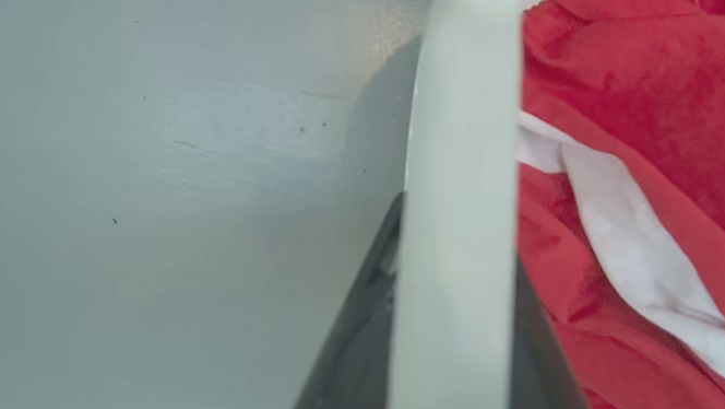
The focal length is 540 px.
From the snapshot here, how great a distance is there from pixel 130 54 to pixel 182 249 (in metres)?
0.07

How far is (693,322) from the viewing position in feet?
0.46

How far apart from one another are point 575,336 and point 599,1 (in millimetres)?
105

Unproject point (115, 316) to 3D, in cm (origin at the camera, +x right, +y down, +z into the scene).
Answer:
(-8.9, 4.1, 21.0)

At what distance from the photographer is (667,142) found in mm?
140

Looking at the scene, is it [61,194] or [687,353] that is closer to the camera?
[687,353]

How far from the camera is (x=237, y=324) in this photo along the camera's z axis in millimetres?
212

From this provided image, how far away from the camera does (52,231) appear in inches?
8.15

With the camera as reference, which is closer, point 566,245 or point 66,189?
point 566,245

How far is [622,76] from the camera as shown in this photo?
5.72 inches

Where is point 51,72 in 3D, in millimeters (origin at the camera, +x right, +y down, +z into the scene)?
(-111, -48, 207)

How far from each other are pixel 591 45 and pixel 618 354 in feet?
0.31

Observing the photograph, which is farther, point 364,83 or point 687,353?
point 364,83

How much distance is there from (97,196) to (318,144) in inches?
3.19

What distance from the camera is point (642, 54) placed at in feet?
0.47

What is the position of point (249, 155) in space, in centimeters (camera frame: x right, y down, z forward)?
(-4.2, -1.8, 21.1)

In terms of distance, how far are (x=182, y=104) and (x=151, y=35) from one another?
0.03 meters

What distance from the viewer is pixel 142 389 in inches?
8.40

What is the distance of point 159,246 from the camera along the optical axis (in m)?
0.21

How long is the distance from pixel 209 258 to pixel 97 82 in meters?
0.08

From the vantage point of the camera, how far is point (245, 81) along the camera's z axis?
211 millimetres
